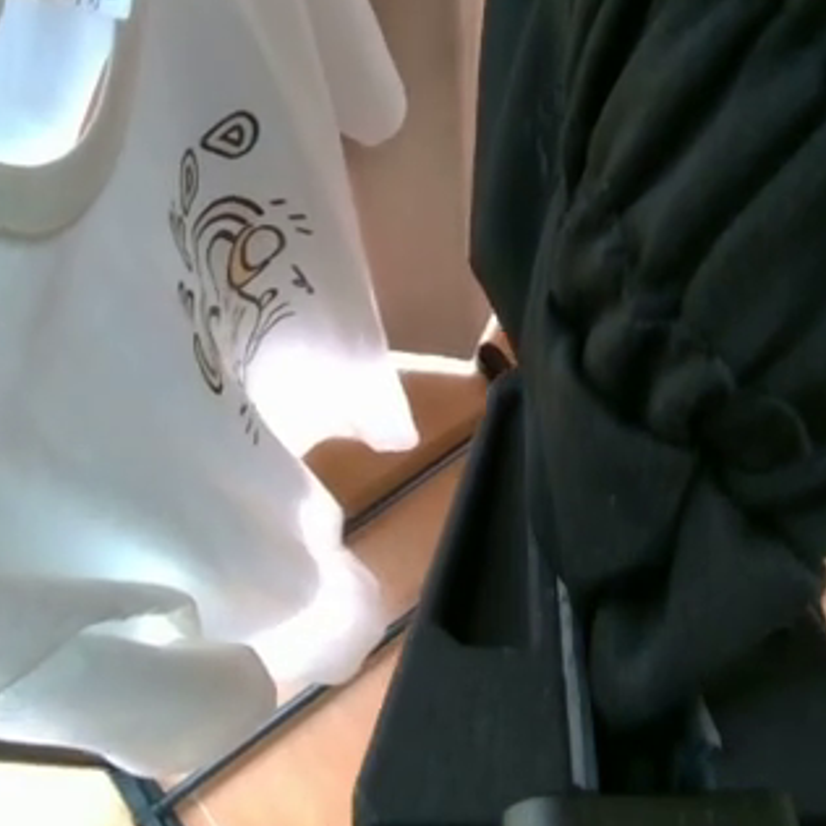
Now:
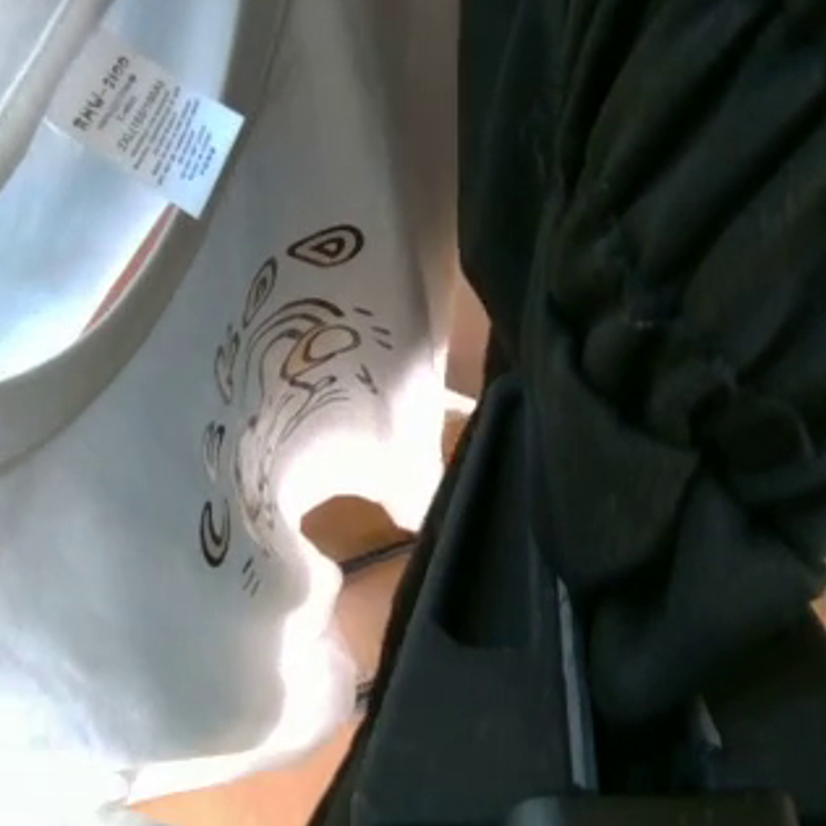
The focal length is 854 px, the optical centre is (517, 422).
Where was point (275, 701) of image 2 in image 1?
[302, 563]
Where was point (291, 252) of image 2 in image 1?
[204, 143]
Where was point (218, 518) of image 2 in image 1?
[208, 354]
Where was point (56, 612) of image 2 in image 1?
[107, 384]
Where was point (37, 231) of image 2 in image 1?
[25, 64]
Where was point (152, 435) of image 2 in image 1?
[138, 262]
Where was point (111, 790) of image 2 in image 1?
[186, 598]
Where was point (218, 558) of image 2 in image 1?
[217, 387]
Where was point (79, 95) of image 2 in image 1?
out of view
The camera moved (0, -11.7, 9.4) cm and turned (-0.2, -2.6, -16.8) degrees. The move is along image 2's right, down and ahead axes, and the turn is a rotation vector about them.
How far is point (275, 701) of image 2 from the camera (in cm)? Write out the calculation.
Match in image 1: (302, 563)
Lens distortion: small
With the camera's turn undone = (302, 563) rotated by (0.2, 2.6, 16.8) degrees = (312, 497)
Parallax in y = 497 − 701 = -204 px
Pixels from centre = 497 − 422 = 75 px
Depth = (focal length × move down − pixels from centre × move ahead) / parallax = (854 × (-11.7) − 75 × 9.4) / (-204) = (-9991.8 − 705) / (-204) = -10696.8 / (-204) = 52.4 cm
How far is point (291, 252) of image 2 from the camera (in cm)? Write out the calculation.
Match in image 1: (204, 143)
Lens distortion: small
With the camera's turn undone = (204, 143) rotated by (0.2, 2.6, 16.8) degrees = (339, 71)
Parallax in y = 71 − 252 = -181 px
Pixels from centre = 71 − 422 = -351 px
Depth = (focal length × move down − pixels from centre × move ahead) / parallax = (854 × (-11.7) − (-351) × 9.4) / (-181) = (-9991.8 − (-3299.4)) / (-181) = -6692.4 / (-181) = 37.0 cm
